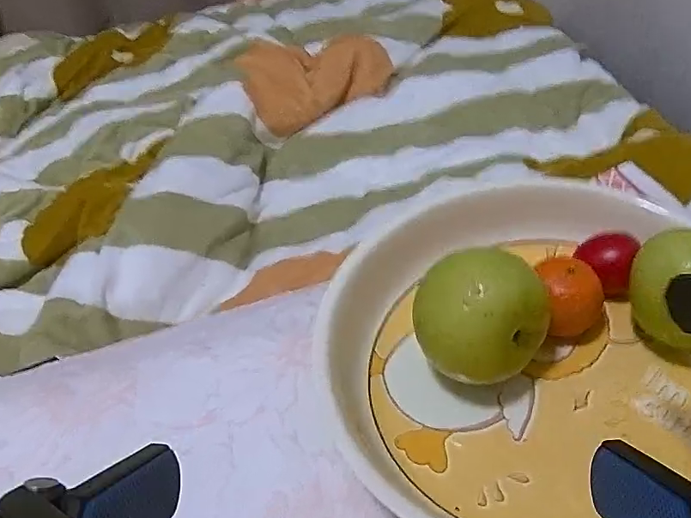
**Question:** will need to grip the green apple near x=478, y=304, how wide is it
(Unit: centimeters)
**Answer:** 5.4 cm

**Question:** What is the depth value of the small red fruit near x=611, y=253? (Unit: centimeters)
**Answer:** 28.0 cm

